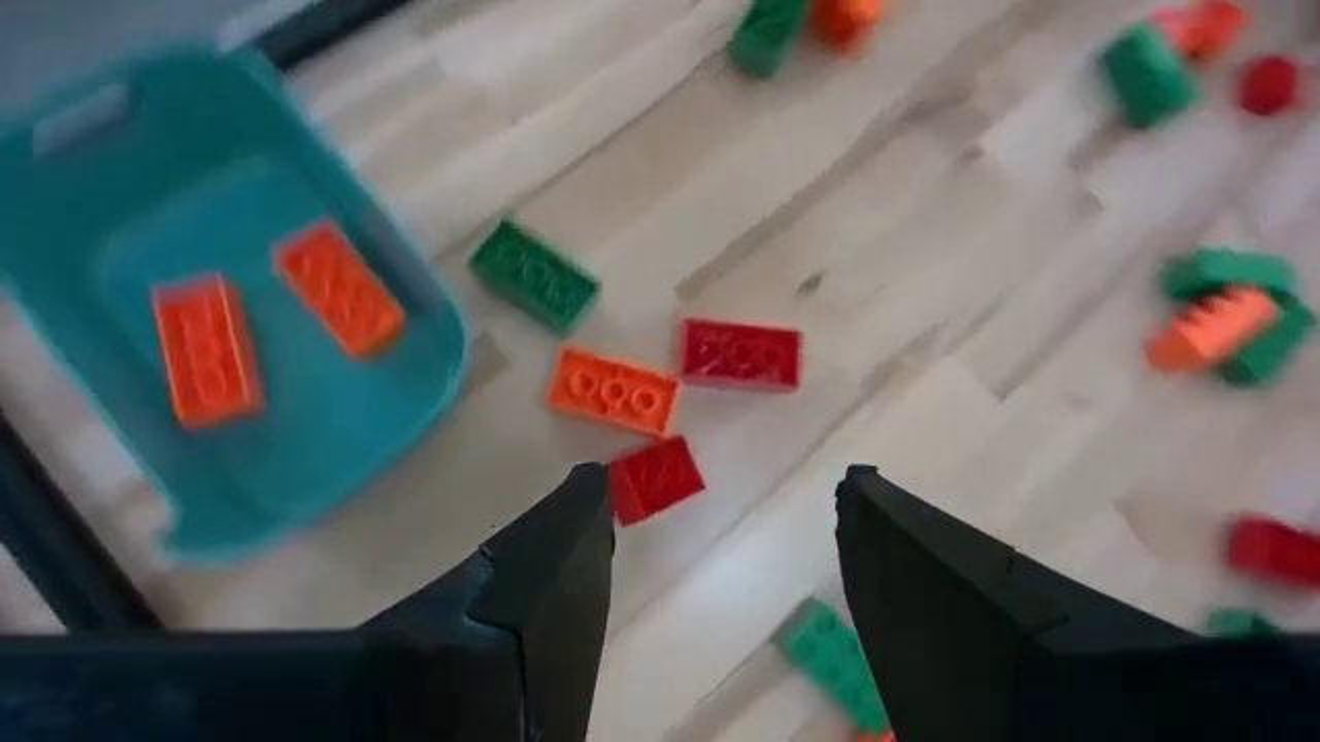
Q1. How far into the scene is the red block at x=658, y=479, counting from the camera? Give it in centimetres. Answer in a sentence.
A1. The red block at x=658, y=479 sits 33.8 centimetres from the camera.

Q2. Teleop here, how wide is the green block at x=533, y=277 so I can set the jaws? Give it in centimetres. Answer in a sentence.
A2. The estimated width of the green block at x=533, y=277 is 3.6 centimetres.

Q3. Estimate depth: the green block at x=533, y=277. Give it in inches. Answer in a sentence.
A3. The depth of the green block at x=533, y=277 is 13.8 inches.

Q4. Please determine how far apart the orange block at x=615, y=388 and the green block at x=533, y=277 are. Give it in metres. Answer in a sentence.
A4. The distance from the orange block at x=615, y=388 to the green block at x=533, y=277 is 0.073 metres.

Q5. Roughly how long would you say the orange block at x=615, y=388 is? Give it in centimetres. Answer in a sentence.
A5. Measured along its longest side, the orange block at x=615, y=388 is about 6.4 centimetres.

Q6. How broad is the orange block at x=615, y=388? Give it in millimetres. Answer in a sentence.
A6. The span of the orange block at x=615, y=388 from edge to edge is 33 millimetres.

